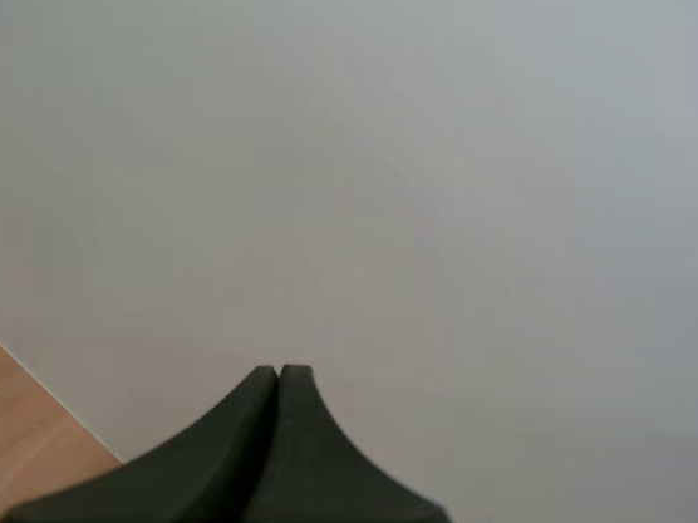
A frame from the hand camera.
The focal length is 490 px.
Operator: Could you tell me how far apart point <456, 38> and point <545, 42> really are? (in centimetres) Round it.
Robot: About 5 cm
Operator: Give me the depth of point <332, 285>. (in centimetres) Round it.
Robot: About 36 cm
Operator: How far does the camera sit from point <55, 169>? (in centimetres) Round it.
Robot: About 41 cm
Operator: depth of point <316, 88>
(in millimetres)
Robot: About 314 mm
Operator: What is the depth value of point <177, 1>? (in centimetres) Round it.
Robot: About 32 cm
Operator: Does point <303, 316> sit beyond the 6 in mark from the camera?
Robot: Yep
